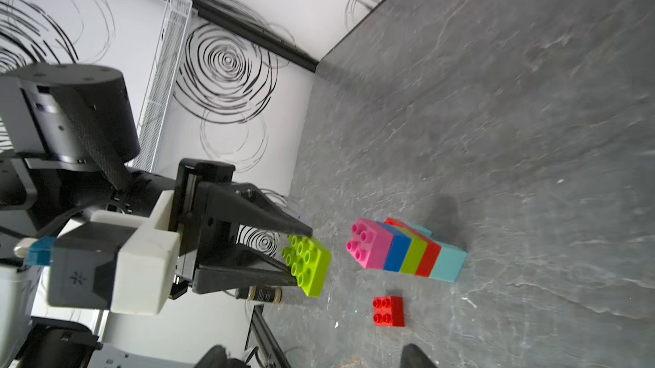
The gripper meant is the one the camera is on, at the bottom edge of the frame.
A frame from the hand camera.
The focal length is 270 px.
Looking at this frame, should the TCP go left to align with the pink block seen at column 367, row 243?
No.
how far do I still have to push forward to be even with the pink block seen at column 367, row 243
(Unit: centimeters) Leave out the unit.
12.5
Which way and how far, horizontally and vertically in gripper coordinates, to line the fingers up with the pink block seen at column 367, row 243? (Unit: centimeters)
4.2 to the right / 4.4 down
